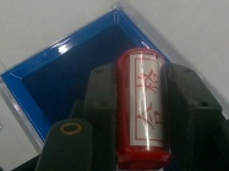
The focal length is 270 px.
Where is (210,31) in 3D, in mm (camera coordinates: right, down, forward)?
(68, -39, 186)

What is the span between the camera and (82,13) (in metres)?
0.185

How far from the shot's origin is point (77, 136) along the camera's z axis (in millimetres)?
68

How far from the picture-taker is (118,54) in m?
0.157

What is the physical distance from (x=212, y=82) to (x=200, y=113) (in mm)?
107

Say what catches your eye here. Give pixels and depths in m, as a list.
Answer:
- red stamp [140, 105]: 0.090 m

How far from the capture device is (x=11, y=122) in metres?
0.152

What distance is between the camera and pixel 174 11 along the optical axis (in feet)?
0.627

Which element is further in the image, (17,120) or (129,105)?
(17,120)

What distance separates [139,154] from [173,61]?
0.336 feet

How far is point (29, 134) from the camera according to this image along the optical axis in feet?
0.488

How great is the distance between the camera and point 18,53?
6.70 inches

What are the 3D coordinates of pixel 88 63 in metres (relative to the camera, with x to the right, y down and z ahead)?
(-0.015, -0.013, 0.153)

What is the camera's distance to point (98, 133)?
0.076 metres

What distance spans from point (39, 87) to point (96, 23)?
0.169ft

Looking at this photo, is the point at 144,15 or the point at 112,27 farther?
the point at 144,15

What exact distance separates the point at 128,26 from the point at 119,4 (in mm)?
37

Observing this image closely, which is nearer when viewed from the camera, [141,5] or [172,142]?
[172,142]
